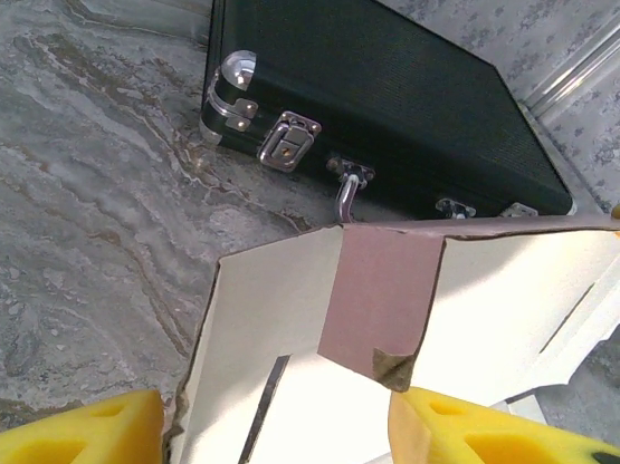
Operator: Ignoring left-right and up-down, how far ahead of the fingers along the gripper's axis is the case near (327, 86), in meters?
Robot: 0.21 m
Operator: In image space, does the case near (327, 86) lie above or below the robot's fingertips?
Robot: above
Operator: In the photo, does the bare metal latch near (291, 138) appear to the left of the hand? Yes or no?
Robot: no
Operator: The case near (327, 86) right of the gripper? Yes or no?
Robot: yes
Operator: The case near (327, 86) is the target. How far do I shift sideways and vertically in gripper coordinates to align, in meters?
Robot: 0.03 m to the right; 0.05 m up
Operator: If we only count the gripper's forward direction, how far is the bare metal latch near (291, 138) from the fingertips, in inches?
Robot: 8 in
